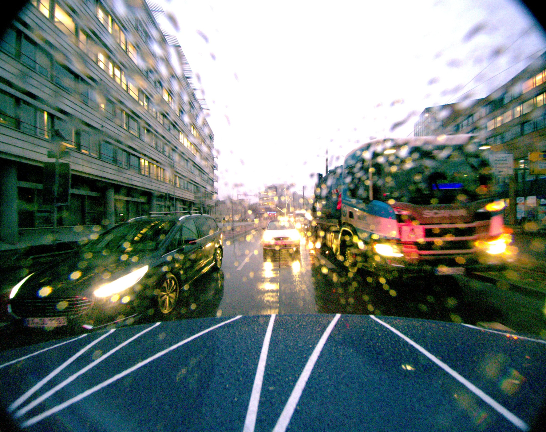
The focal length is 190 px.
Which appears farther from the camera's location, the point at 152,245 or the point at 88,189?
the point at 88,189

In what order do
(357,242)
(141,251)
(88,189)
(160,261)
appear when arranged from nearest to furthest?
(160,261) → (357,242) → (141,251) → (88,189)

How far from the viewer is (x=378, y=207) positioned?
3.49 meters

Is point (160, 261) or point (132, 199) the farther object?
point (132, 199)

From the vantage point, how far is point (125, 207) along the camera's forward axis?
58.8 ft

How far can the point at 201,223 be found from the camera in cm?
534

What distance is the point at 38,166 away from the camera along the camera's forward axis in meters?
9.78

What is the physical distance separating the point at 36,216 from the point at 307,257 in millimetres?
14886

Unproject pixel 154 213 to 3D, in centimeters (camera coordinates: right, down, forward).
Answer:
(-1308, -56, 2104)

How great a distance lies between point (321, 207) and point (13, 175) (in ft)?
47.9

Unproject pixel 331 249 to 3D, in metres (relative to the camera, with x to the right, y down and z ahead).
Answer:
(1.96, 1.05, 6.51)

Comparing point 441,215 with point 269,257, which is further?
point 269,257

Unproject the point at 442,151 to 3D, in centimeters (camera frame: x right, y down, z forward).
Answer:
(307, -121, 349)

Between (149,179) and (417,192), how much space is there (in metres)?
22.0

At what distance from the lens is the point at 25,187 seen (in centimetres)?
1005

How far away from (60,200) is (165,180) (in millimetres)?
14477

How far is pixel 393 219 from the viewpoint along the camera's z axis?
11.2ft

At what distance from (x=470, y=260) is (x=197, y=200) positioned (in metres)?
27.3

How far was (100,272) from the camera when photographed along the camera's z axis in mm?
2807

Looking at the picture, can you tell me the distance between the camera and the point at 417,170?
5.20m

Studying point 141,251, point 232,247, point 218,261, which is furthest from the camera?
point 232,247

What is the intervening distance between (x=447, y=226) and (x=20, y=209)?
17.6 m

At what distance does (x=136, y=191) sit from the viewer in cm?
1909
